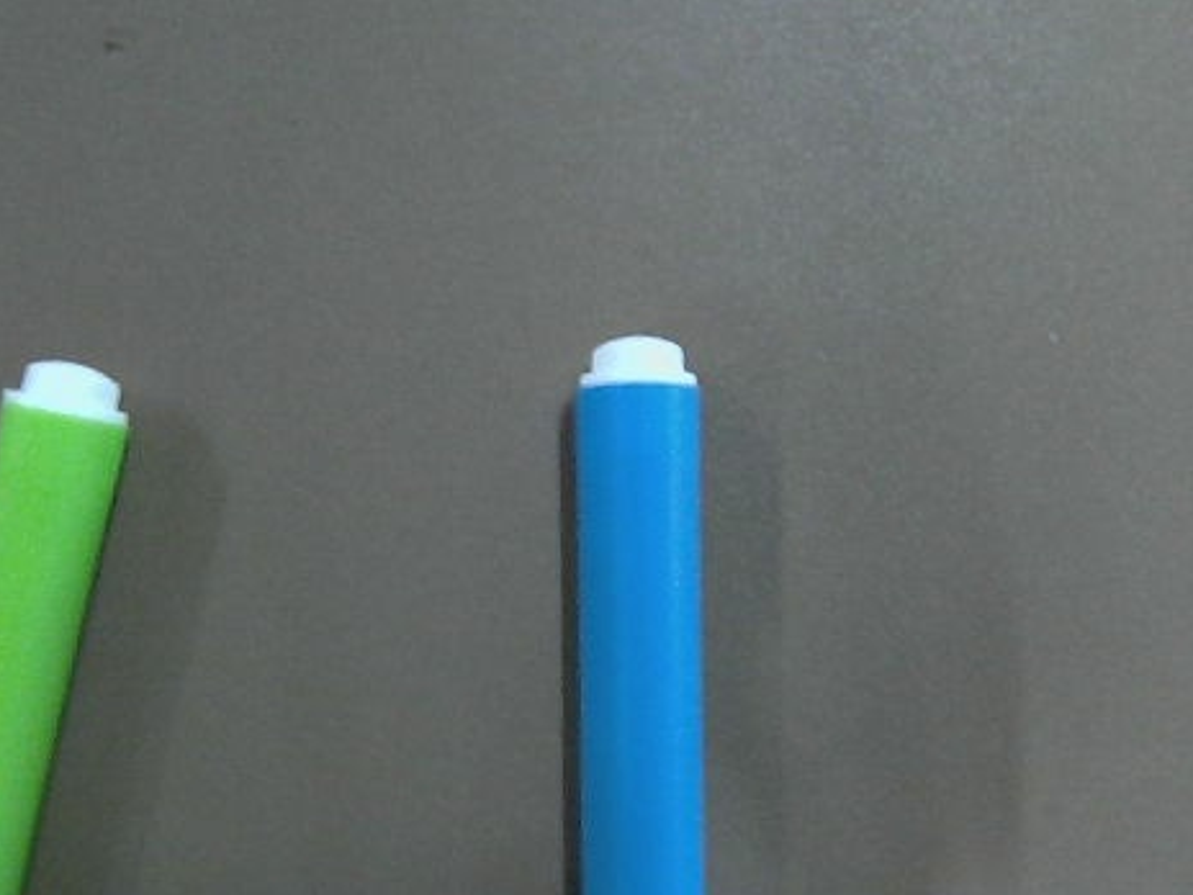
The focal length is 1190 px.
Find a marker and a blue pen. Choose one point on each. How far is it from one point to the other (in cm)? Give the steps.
Marker: pixel (60, 430), depth: about 14.7 cm
Blue pen: pixel (638, 392), depth: about 15.0 cm
Offset in the image plane: about 7.2 cm
Depth offset = 15.0 - 14.7 = 0.3 cm
Distance = sqrt(offset in the image plane^2 + depth offset^2) = sqrt(7.2^2 + 0.3^2) = 7.2 cm
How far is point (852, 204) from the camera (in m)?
0.164
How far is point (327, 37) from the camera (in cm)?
16.5
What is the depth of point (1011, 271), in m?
0.163
